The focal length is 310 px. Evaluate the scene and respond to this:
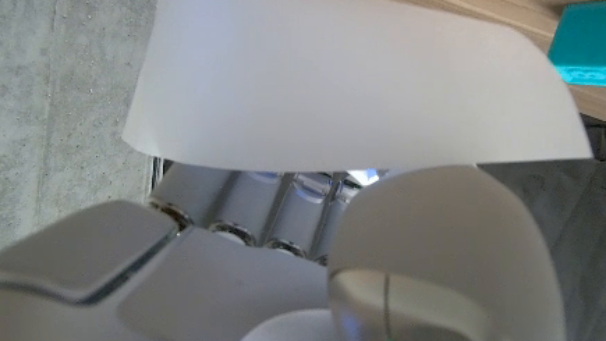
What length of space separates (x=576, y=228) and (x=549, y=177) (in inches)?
6.56

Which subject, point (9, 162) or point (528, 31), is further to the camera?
point (9, 162)

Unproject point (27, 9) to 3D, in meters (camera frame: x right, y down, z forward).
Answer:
(-0.383, -0.210, 0.485)

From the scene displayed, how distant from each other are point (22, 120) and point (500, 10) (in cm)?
67.9

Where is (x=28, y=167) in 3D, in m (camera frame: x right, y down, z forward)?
(-0.440, -0.004, 0.556)

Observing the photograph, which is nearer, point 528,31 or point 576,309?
point 528,31

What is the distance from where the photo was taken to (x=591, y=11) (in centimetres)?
24.1

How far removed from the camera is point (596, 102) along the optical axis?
20.61 inches

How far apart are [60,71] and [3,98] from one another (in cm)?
9.8

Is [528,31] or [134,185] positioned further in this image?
[134,185]

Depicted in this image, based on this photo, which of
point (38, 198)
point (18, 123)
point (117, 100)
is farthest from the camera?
point (117, 100)

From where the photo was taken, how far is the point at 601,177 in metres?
0.751

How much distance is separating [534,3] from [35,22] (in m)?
0.653

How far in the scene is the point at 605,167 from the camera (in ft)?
2.440

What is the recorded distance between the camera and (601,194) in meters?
0.759

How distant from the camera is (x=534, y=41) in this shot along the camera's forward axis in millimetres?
362

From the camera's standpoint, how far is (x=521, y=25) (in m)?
0.334

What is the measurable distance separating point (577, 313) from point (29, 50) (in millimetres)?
1389

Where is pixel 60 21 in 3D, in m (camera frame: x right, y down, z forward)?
(-0.379, -0.218, 0.540)

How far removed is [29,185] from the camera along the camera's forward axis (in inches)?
22.34

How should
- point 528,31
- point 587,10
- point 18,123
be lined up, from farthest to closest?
1. point 18,123
2. point 528,31
3. point 587,10

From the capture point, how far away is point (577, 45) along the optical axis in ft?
0.817

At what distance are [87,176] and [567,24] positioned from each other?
0.825 m
